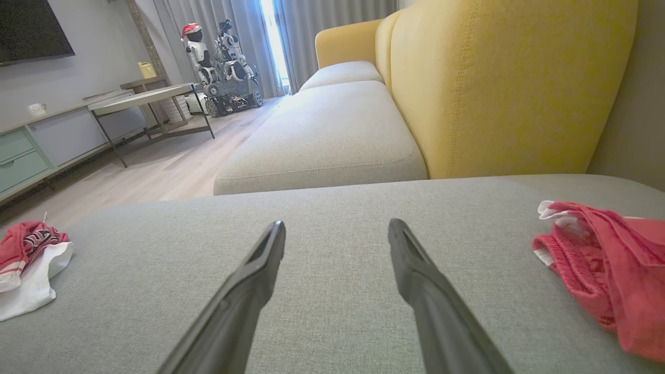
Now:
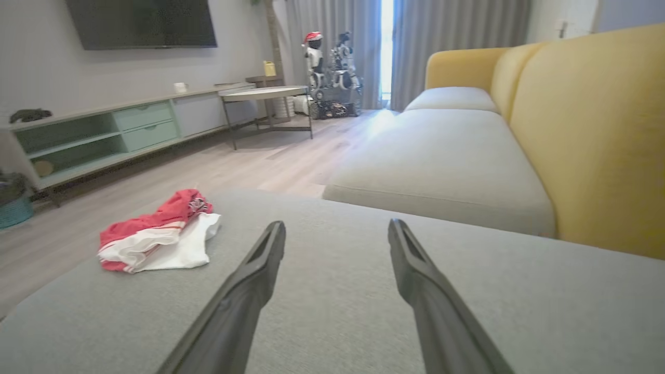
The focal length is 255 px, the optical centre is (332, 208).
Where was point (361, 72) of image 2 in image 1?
[252, 60]
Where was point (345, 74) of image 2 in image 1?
[235, 64]
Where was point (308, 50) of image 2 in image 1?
[189, 43]
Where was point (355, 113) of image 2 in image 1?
[257, 104]
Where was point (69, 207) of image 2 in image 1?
out of view
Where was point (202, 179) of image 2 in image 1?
[88, 210]
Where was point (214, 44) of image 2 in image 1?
[70, 52]
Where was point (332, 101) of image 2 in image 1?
[229, 94]
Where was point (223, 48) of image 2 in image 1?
[83, 55]
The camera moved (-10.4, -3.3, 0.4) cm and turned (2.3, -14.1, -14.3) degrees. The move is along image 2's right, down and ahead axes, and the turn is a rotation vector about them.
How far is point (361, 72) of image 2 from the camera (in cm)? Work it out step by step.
Match in image 1: (252, 60)
Lens distortion: small
Corrected for the turn = (252, 60) rotated by (-2.3, 14.1, 14.3) degrees = (353, 70)
Parallax in x = 353 - 361 = -8 px, too small to triangulate
Estimated depth ≈ 356.8 cm
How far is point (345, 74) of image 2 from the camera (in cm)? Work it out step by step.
Match in image 1: (235, 64)
Lens distortion: small
Corrected for the turn = (235, 64) rotated by (-2.3, 14.1, 14.3) degrees = (337, 72)
Parallax in x = 337 - 345 = -8 px, too small to triangulate
Estimated depth ≈ 329.9 cm
